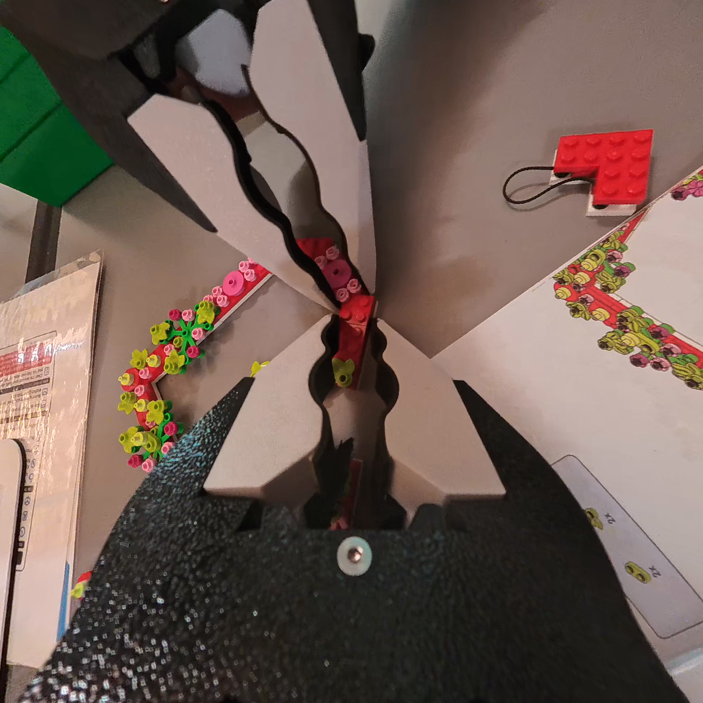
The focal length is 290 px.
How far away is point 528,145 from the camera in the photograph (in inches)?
5.78

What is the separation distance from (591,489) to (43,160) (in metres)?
0.446

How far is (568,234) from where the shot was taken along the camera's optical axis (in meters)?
0.132

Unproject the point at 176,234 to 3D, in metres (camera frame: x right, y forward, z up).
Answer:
(-0.136, 0.229, 0.091)

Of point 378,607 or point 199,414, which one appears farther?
point 199,414

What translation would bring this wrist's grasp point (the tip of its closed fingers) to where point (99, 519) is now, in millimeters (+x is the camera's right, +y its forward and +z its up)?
(-166, 42, -126)

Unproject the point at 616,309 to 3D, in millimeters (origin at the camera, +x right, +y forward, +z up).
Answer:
(107, 119, 17)

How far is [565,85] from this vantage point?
0.147m

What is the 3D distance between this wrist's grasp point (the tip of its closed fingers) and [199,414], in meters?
0.114

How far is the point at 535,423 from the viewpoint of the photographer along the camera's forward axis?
0.391 feet

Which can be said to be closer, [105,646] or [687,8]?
[105,646]

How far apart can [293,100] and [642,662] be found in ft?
0.496

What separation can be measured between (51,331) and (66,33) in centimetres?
26.2

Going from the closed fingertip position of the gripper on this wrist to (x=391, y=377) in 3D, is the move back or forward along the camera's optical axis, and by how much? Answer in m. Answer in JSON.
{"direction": "back", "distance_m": 0.054}

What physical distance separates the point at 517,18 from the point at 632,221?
13.9cm

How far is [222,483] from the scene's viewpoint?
2.55 inches

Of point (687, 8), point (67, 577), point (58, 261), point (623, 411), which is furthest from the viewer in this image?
point (58, 261)

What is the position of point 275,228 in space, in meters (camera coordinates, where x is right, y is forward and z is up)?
(-0.031, 0.119, 0.050)

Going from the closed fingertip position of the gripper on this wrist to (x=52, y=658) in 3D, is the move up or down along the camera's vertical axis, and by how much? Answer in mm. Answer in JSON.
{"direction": "down", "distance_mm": 59}

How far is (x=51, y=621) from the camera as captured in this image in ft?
0.621

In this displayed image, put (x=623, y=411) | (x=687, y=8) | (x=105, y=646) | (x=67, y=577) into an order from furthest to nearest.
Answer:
(x=67, y=577) → (x=687, y=8) → (x=623, y=411) → (x=105, y=646)

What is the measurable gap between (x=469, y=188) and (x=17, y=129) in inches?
13.71

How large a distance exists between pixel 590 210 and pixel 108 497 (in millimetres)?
316

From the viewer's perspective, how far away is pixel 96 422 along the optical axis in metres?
0.216

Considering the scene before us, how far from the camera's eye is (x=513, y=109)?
154mm

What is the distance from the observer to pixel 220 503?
61mm

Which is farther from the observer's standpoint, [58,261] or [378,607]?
[58,261]
